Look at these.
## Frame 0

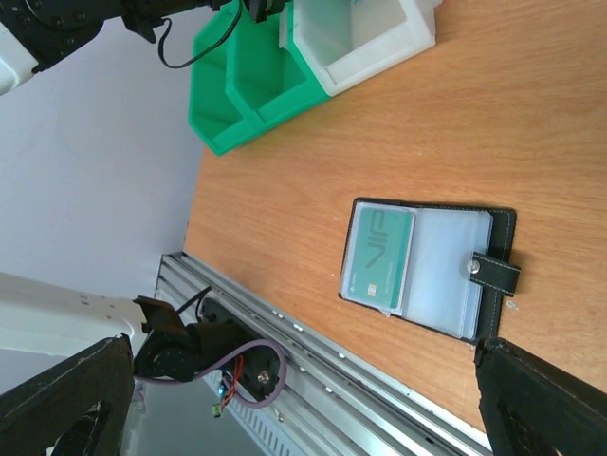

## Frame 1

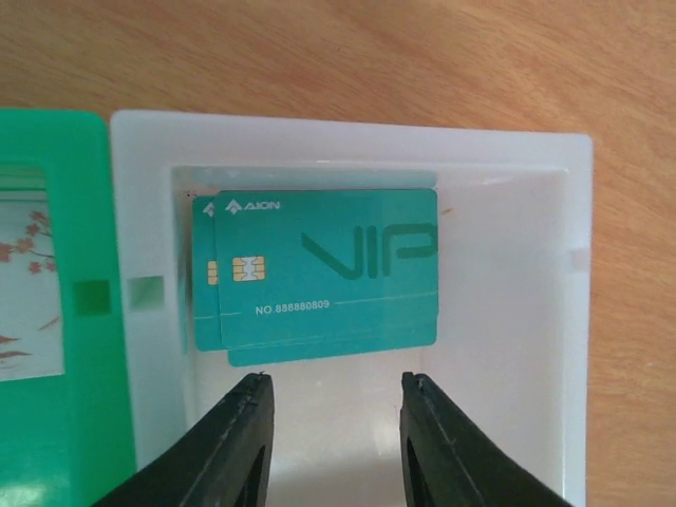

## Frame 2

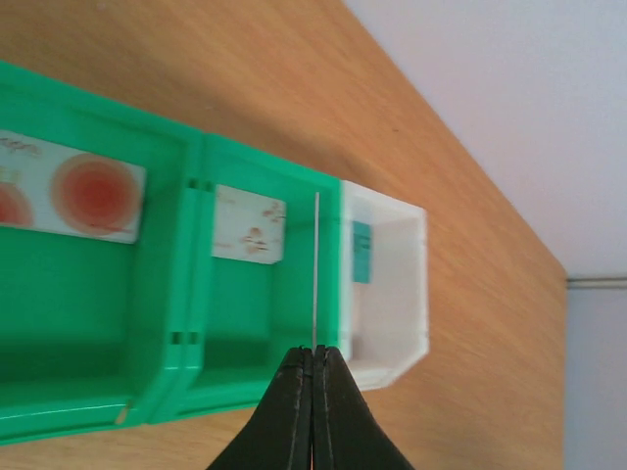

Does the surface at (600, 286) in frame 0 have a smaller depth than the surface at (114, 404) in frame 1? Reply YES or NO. NO
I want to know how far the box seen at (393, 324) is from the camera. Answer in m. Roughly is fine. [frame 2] 0.39
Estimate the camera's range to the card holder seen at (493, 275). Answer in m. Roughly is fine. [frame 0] 0.26
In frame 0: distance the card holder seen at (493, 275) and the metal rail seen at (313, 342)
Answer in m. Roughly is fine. 0.22
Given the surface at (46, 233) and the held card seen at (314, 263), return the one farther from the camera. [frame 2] held card seen at (314, 263)
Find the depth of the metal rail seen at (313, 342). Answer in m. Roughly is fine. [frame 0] 0.41
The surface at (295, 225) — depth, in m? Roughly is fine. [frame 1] 0.15
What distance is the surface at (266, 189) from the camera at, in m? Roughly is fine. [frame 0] 0.51
